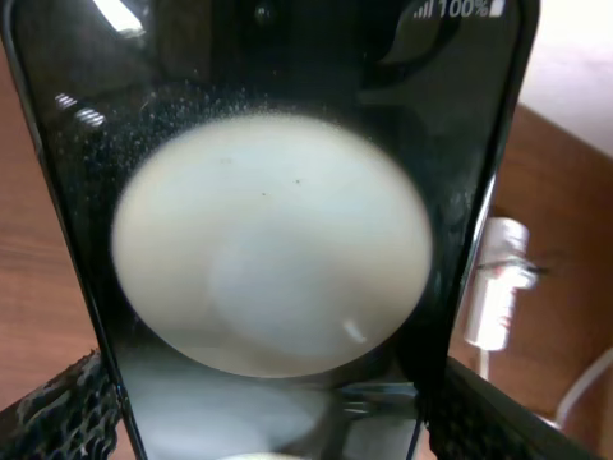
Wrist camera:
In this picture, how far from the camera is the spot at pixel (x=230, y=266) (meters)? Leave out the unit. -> 0.079
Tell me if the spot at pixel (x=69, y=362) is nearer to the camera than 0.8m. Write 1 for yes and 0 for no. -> 1
